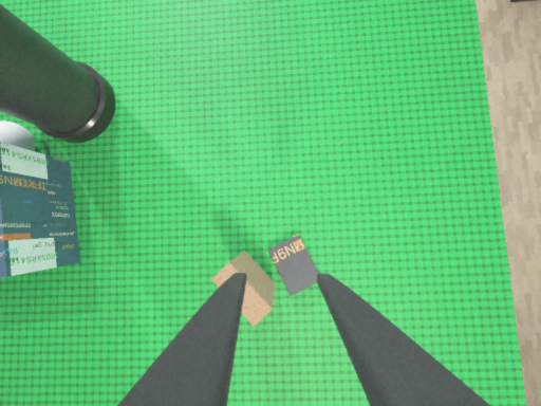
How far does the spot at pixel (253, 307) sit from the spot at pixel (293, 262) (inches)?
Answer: 3
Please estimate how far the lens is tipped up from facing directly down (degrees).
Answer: 6
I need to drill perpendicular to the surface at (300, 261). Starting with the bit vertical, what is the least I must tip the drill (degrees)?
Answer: 0
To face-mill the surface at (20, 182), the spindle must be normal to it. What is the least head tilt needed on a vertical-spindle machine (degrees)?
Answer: 90
